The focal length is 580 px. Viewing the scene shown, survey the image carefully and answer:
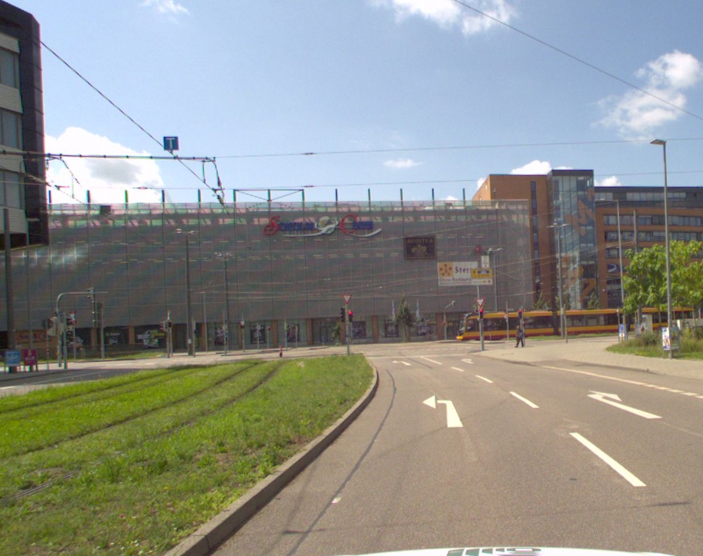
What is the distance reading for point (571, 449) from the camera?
6.76 m

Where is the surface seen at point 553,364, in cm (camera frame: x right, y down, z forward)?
(900, 378, 2438)

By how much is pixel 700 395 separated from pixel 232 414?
9.62 m

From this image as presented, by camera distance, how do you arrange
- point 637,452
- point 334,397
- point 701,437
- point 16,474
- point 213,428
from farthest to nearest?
point 334,397 > point 213,428 > point 16,474 > point 701,437 > point 637,452

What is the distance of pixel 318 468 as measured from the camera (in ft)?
22.4

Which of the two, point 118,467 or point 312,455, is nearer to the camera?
point 118,467

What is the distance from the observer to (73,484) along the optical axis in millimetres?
6951

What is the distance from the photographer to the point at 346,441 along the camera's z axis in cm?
846

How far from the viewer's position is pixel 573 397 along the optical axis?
39.6 ft

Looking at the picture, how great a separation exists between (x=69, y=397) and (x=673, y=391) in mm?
17070

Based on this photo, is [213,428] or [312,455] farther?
[213,428]

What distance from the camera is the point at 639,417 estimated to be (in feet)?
28.9

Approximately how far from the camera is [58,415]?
12960 millimetres

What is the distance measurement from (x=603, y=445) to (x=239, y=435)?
16.7 feet

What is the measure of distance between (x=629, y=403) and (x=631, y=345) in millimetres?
22249

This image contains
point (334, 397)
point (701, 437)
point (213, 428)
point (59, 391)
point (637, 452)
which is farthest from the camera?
point (59, 391)

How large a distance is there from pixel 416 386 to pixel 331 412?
6.29 meters

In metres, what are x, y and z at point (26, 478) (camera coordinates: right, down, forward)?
(-3.30, 2.13, 7.00)

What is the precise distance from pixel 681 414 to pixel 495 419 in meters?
3.23

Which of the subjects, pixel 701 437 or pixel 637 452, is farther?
pixel 701 437

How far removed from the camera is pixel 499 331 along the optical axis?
68.9 meters

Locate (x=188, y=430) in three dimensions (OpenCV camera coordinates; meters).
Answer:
(-2.50, 2.47, 10.17)

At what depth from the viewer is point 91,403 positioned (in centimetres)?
1687
